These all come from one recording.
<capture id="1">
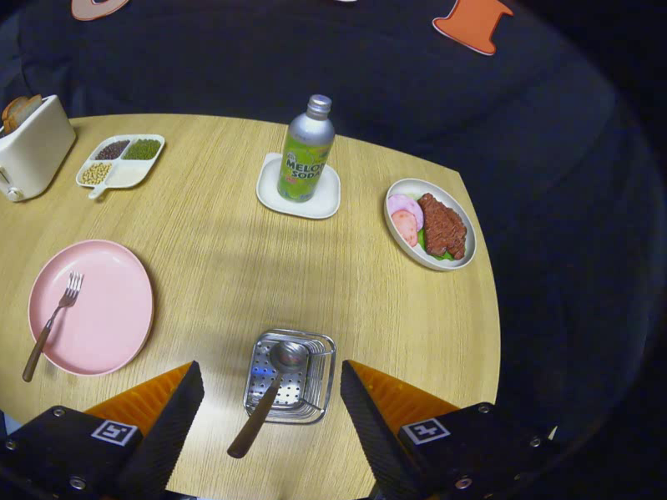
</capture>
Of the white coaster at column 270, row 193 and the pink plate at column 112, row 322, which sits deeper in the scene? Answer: white coaster
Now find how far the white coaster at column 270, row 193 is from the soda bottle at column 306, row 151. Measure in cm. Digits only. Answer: 12.4
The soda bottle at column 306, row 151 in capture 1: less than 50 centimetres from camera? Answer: Yep
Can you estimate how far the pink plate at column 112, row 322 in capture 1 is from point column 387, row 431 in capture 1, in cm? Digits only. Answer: 33.1
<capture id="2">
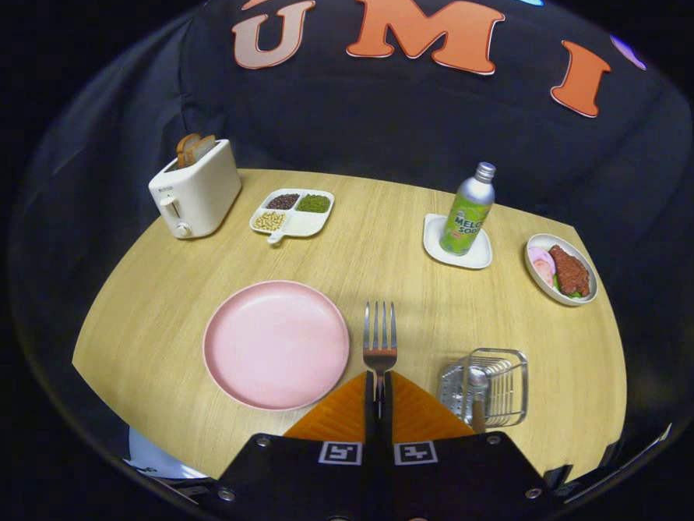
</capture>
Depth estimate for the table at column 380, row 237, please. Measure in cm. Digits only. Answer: 47.5
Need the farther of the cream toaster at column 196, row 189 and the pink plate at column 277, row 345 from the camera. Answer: cream toaster
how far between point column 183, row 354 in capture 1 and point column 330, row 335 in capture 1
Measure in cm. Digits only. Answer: 18.3
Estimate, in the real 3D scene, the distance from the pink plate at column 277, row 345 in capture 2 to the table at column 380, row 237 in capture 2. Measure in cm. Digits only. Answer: 28.7
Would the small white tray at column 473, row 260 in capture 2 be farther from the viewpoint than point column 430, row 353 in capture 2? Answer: Yep
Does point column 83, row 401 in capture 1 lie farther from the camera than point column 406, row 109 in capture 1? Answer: Nope
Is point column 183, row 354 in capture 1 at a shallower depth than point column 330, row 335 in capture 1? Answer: Yep
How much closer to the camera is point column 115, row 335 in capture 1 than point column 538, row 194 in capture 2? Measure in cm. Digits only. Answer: 35.0
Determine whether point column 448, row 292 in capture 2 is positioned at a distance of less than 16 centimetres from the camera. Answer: Nope
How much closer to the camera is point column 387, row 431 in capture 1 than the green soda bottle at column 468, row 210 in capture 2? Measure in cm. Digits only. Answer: 27.7
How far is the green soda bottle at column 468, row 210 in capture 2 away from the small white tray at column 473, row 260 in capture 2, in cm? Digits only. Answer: 12.4
